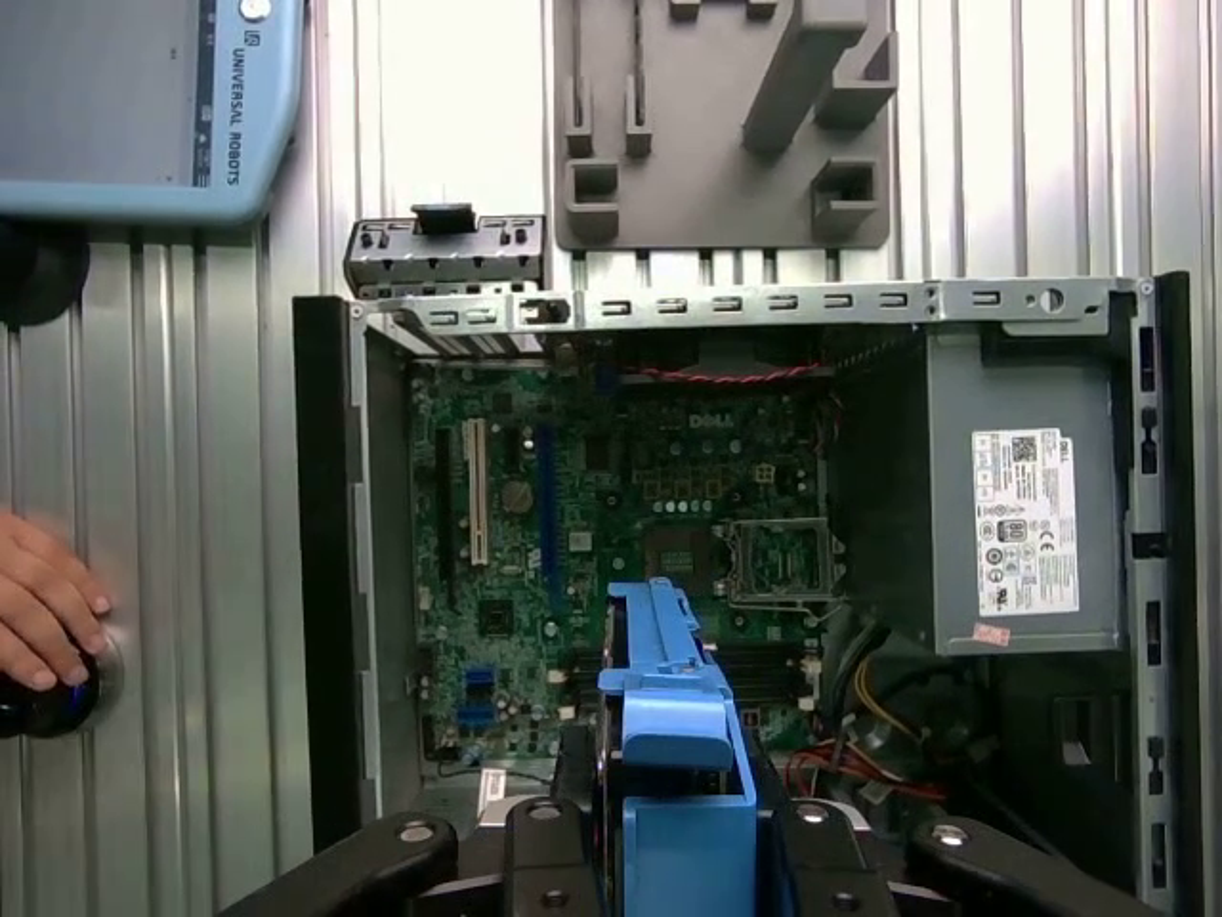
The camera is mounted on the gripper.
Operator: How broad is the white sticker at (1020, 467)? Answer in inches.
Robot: 1.7
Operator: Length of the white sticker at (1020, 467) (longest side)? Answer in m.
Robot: 0.077
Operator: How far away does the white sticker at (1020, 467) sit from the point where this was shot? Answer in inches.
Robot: 12.4
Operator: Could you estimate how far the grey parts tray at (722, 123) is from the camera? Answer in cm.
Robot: 46.3
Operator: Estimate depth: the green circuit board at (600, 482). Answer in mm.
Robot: 454
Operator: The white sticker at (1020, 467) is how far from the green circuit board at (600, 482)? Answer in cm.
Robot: 22.6
